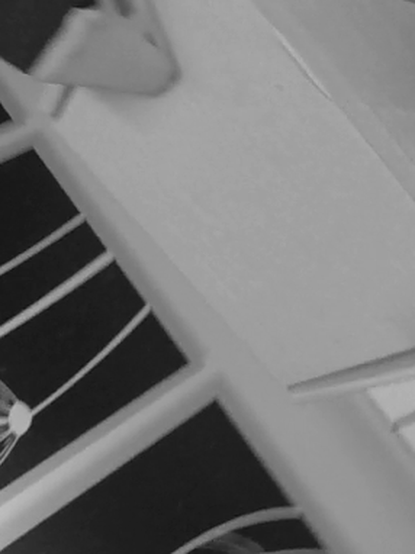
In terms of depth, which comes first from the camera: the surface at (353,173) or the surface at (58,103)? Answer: surface at (353,173)
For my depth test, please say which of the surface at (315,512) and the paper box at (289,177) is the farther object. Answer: surface at (315,512)
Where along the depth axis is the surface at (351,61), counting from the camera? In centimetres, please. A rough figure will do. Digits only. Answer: 14
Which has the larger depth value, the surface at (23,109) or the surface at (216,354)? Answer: surface at (23,109)
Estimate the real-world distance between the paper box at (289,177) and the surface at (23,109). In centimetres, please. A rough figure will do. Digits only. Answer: 58
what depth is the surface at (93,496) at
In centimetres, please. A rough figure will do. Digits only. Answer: 51
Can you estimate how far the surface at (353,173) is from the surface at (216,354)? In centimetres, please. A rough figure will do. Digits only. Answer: 44
